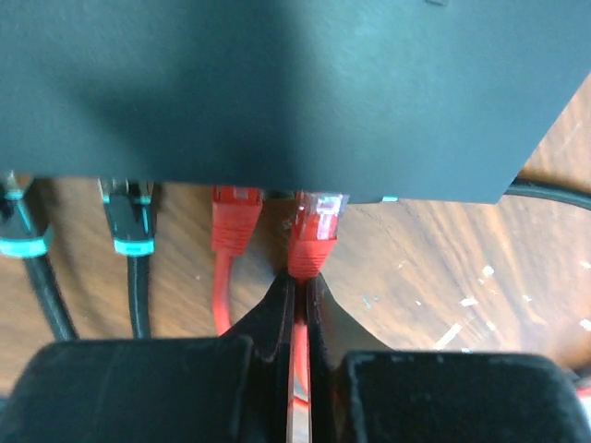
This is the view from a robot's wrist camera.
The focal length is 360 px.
Do you think the spot at pixel column 564, row 137 or the spot at pixel column 434, row 188 is closer to the camera? -> spot at pixel column 434, row 188
Find the difference in distance from the camera, the spot at pixel column 182, row 207 versus the spot at pixel column 107, row 65. (Unit: mm) Number only. -> 55
Find the distance between the spot at pixel column 505, row 80 and the camera. (Unit: mm) Number only. -> 75
Depth estimate for the spot at pixel column 156, row 166, please. (Unit: mm) Number only. -> 78
The spot at pixel column 99, row 270 closer than 200 millimeters to the lens? Yes or no? -> yes
If I drew a straight line from the spot at pixel column 182, row 207 to the spot at pixel column 107, row 65, how long would it be (mm)? Number only. -> 59
